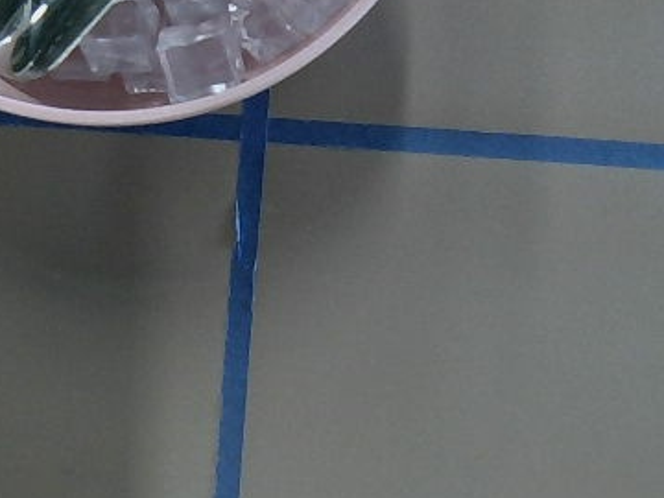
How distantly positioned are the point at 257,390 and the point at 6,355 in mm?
100

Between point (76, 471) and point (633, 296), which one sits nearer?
point (76, 471)

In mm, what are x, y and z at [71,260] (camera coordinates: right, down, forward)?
(-102, 5, 328)

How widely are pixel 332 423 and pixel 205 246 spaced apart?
8.6cm

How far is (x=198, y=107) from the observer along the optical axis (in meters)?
0.243

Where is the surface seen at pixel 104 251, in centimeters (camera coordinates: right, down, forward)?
(-8.9, 0.1, 32.9)

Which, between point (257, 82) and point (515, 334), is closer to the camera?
point (257, 82)

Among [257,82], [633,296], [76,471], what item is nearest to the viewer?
[257,82]

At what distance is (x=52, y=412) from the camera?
1.067 ft

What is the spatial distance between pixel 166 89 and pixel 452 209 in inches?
4.80

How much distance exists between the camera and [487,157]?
343 mm

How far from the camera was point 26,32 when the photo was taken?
0.886ft

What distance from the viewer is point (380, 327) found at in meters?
0.337

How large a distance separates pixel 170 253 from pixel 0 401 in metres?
0.089

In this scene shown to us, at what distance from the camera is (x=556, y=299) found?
343 mm

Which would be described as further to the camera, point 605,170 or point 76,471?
point 605,170

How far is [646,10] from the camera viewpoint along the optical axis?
35.0 centimetres

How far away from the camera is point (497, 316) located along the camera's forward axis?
13.43 inches

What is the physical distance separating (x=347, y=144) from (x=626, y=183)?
11.0cm

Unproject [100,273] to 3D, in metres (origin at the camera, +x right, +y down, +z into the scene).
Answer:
(-0.091, 0.010, 0.329)

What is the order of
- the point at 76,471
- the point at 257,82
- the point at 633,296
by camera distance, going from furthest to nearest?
the point at 633,296
the point at 76,471
the point at 257,82

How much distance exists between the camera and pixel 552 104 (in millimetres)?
346

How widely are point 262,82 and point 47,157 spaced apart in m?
0.127
